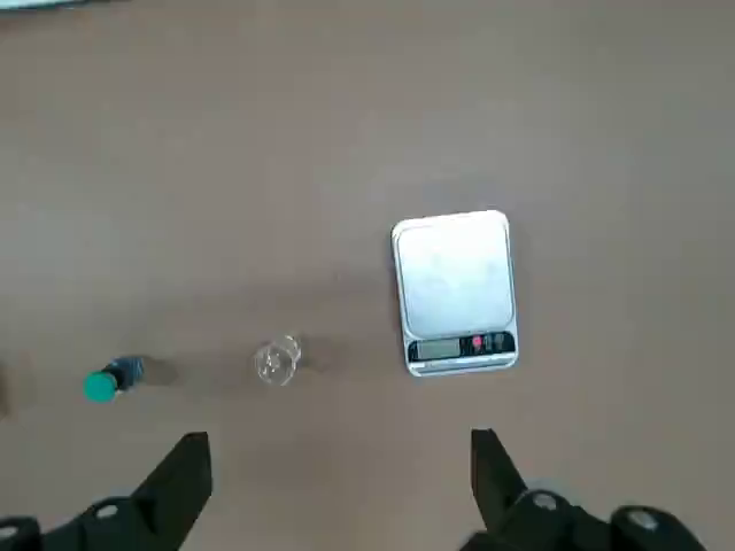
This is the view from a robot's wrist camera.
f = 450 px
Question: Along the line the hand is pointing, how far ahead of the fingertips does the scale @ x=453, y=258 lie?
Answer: 401 millimeters

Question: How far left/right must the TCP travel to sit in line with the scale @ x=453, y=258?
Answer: right by 111 millimeters

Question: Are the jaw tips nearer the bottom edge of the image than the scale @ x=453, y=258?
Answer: yes

